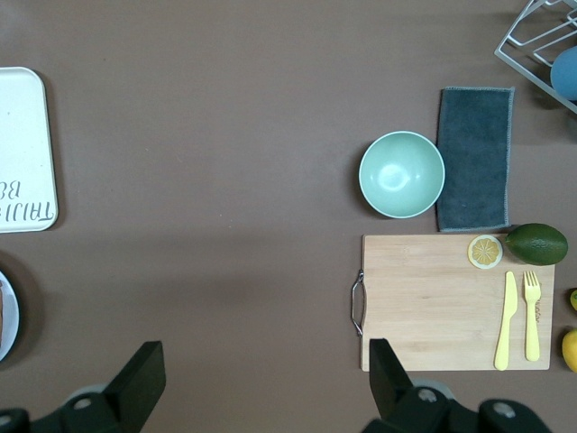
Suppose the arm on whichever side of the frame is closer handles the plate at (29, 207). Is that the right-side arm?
no
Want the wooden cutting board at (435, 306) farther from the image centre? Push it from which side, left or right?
left
